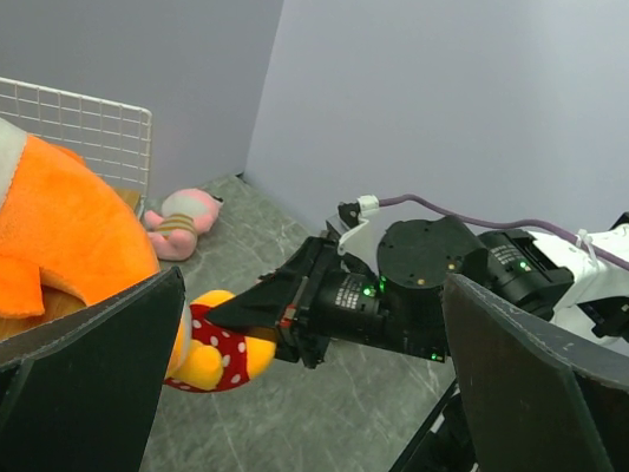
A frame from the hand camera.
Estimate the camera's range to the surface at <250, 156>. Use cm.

Roughly 117.3 cm

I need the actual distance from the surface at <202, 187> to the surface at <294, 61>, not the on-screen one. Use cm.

Roughly 35.6 cm

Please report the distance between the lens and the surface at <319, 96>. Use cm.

Roughly 98.0 cm

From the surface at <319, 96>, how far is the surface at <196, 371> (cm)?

Roughly 76.9 cm

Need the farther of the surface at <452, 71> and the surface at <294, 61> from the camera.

The surface at <294, 61>

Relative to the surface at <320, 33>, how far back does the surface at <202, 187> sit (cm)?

Roughly 16.7 cm

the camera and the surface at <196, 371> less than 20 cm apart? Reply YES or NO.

NO

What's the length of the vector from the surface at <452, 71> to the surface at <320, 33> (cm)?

Roughly 29.4 cm

